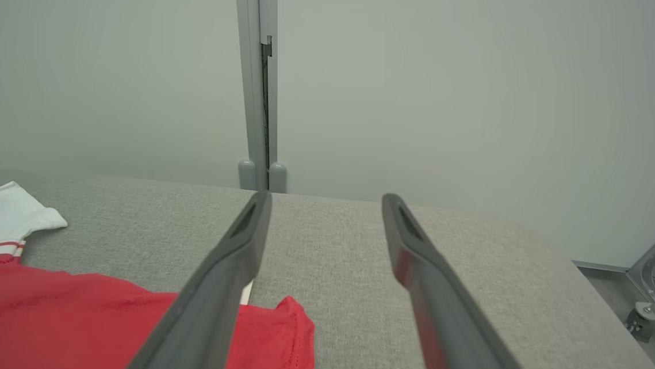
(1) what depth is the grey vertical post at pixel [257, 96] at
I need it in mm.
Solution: about 560 mm
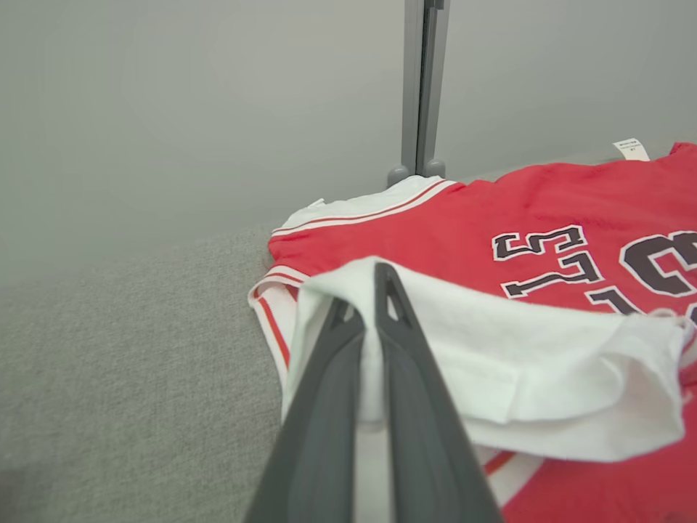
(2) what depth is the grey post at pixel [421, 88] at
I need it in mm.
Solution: about 540 mm
